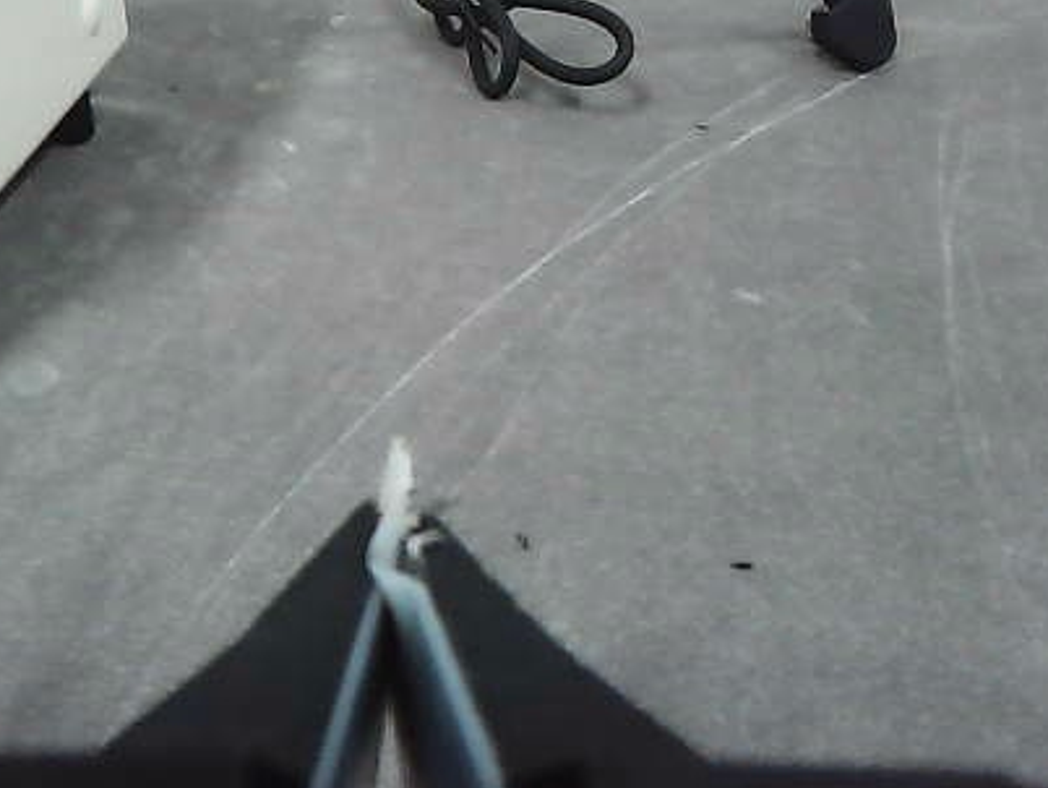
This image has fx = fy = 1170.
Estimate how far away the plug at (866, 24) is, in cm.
51.5
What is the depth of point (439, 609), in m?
0.101
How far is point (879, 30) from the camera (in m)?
0.518
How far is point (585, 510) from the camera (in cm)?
30.0
